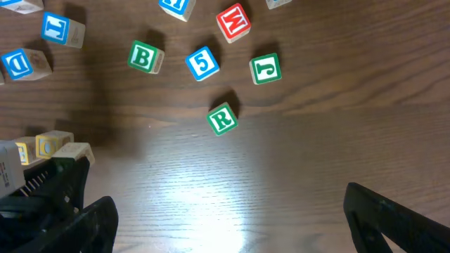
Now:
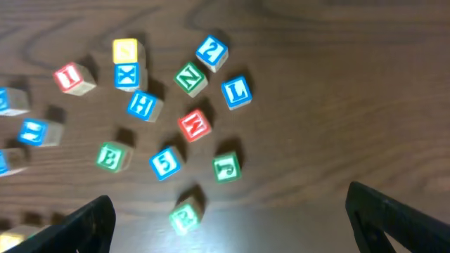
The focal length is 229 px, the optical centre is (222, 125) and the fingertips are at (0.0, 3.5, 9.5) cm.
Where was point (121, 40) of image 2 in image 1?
out of view
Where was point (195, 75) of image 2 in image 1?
out of view
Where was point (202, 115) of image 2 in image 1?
[243, 10]
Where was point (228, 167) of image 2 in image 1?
[268, 67]
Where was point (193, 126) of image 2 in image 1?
[233, 22]
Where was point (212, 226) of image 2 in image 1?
[246, 131]
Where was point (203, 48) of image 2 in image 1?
out of view
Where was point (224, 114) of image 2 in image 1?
[262, 14]
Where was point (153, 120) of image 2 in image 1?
[186, 19]
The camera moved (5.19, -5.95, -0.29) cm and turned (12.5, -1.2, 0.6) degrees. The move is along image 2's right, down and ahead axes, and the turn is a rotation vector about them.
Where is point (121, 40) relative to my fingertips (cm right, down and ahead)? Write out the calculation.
In image 1: out of view, so can't triangulate
Depth by eye ≈ 28.4 cm
Right of the camera ≈ -12.7 cm
Down from the camera ≈ -10.6 cm
From the fingertips = (right, down, depth) - fingertips = (-12.7, -10.6, 28.4) - (0.0, 3.5, 9.5) = (-12.7, -14.1, 18.9) cm
Between the fingers? no
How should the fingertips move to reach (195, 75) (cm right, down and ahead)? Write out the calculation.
In image 1: out of view, so can't triangulate
Depth by eye ≈ 27.8 cm
Right of the camera = (x - centre x) * depth / focal length = (195 - 222) * 27.8 / 229 = -3.3 cm
Down from the camera = (y - centre y) * depth / focal length = (75 - 125) * 27.8 / 229 = -6.1 cm
From the fingertips = (right, down, depth) - fingertips = (-3.3, -6.1, 27.8) - (0.0, 3.5, 9.5) = (-3.3, -9.6, 18.3) cm
Between the fingers? no
